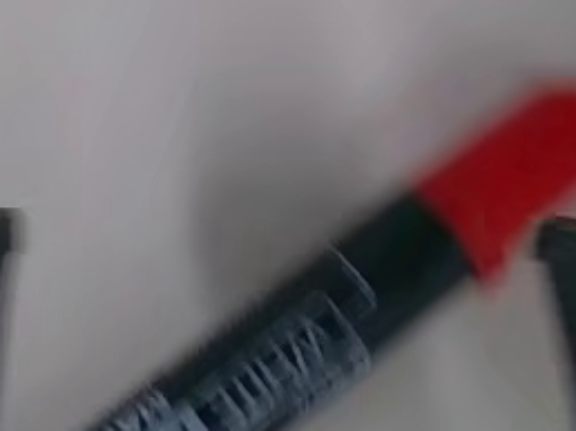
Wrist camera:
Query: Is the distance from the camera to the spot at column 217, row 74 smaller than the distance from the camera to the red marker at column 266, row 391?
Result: no
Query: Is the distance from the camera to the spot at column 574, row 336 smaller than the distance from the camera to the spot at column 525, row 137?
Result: yes
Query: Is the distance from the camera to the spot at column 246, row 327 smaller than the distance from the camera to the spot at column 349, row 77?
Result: yes
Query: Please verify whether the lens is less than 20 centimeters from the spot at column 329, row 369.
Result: yes
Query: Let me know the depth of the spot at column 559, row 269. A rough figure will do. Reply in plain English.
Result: Depth: 10 centimeters.
